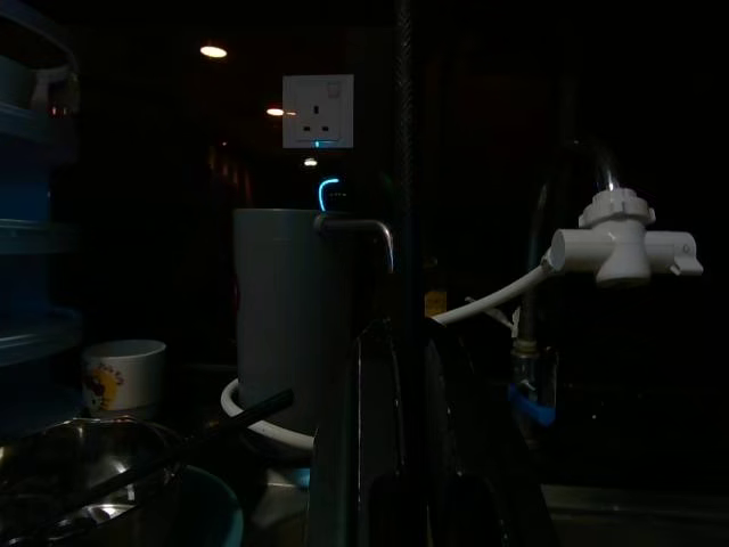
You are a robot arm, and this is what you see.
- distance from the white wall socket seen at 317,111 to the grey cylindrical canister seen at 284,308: 0.230 m.
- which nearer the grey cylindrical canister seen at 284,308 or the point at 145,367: The grey cylindrical canister seen at 284,308.
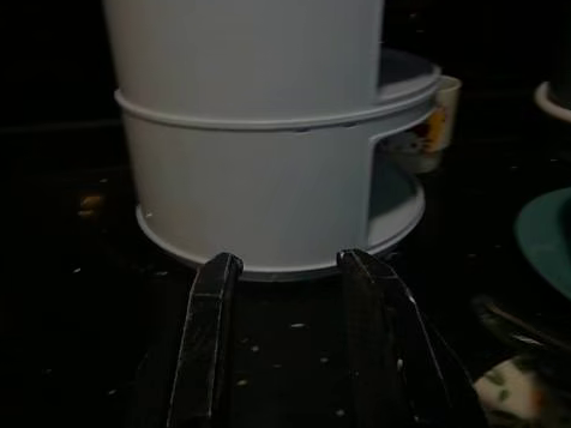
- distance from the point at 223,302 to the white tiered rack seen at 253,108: 0.201 m.
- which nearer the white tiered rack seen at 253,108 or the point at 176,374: The point at 176,374.
